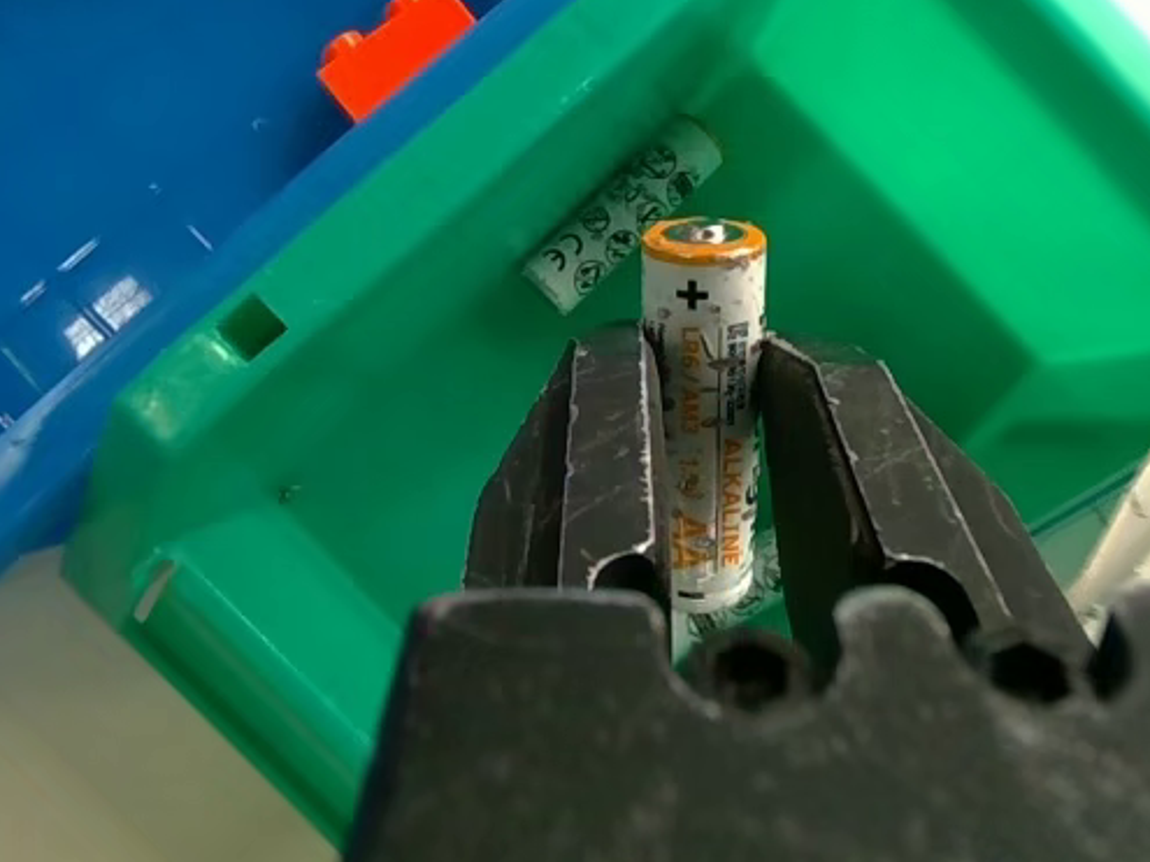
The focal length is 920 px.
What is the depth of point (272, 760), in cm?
12.2
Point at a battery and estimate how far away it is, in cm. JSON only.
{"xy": [700, 389], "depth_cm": 10.7}
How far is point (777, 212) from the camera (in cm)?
21.0
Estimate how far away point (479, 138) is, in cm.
11.5
